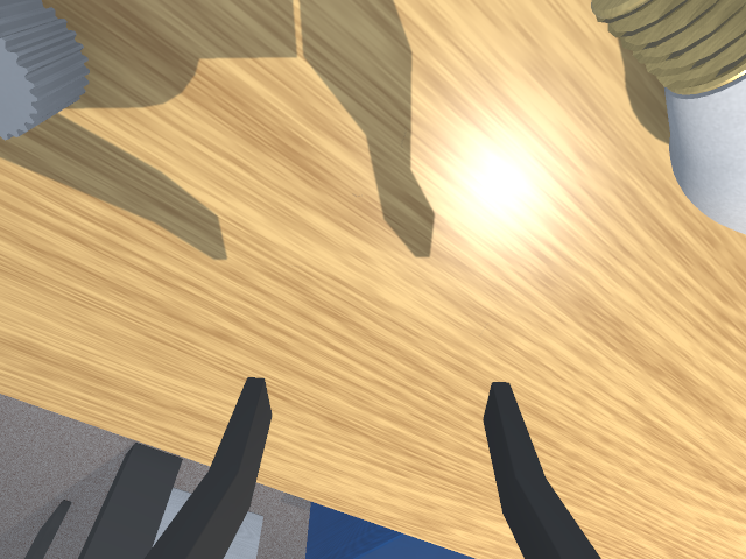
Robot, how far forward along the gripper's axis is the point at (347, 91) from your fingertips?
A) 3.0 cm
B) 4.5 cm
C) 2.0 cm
B
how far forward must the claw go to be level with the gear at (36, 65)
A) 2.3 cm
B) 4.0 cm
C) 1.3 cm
A
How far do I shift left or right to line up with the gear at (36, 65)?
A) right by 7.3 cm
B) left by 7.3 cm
B
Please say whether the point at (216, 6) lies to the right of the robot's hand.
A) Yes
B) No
B
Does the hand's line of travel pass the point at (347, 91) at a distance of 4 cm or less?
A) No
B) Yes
A
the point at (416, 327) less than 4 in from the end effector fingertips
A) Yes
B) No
A
